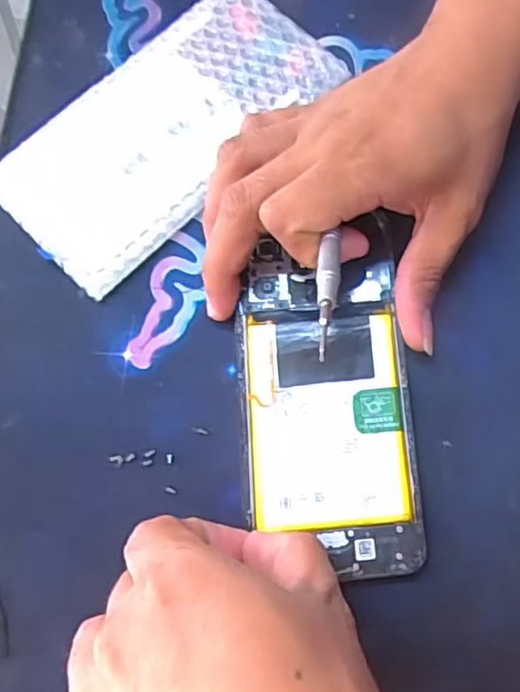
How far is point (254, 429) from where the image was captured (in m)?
0.28

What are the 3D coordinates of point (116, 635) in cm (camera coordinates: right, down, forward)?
(-3.8, 8.2, 18.6)

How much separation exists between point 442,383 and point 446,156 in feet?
0.33

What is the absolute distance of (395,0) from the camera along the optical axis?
0.33m

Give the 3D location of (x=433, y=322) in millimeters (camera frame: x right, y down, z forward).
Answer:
(83, -11, 274)

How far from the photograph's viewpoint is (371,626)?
25.2 centimetres

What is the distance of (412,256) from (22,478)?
0.20m

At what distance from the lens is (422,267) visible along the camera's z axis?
0.859 ft

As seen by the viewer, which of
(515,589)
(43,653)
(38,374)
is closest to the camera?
(515,589)

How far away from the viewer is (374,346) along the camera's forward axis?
10.72 inches

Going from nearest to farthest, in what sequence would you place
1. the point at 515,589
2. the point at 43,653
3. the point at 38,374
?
the point at 515,589 → the point at 43,653 → the point at 38,374

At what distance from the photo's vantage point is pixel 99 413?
0.29 metres

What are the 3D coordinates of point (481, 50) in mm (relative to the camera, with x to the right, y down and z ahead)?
(98, -129, 250)

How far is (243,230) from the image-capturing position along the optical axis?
26.4 cm

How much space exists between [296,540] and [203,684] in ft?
0.23

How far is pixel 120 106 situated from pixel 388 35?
5.64 inches

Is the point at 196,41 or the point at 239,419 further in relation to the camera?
the point at 196,41

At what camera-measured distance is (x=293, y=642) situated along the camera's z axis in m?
0.17

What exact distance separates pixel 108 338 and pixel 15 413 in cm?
5.1

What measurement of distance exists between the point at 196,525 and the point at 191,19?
0.25 metres

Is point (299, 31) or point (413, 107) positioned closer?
point (413, 107)

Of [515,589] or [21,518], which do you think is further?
[21,518]

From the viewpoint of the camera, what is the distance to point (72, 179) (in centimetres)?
31.8
